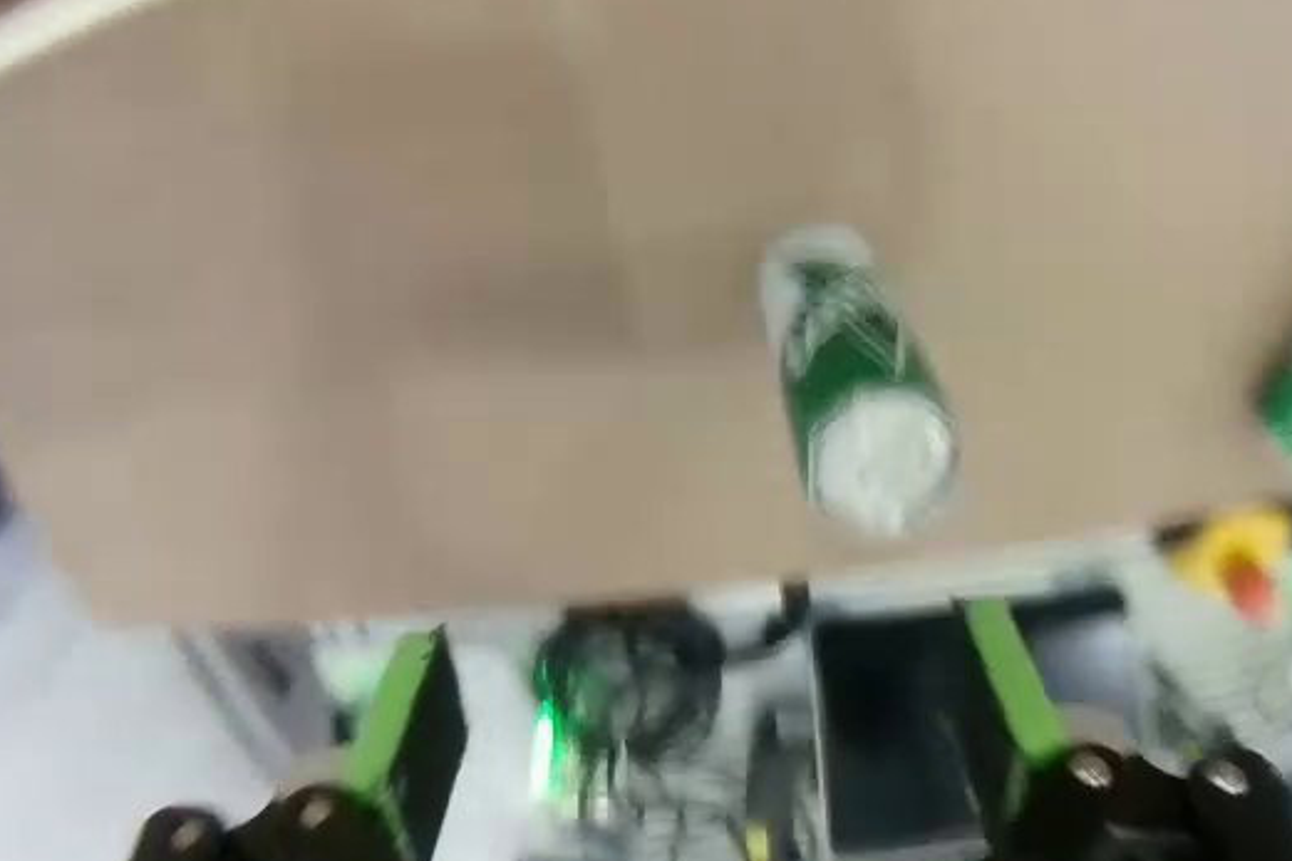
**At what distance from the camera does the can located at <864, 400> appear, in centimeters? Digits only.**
25.6

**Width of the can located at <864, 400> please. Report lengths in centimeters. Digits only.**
4.7

